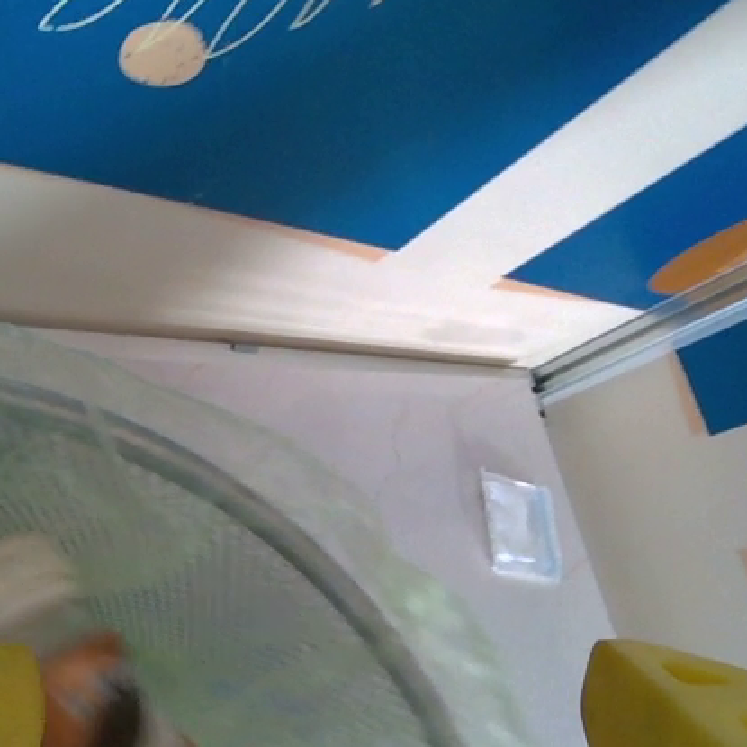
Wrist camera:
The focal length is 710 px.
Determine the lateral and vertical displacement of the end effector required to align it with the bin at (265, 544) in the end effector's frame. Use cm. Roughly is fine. left by 1cm / down by 2cm
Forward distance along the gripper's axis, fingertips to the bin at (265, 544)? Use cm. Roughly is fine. 6cm
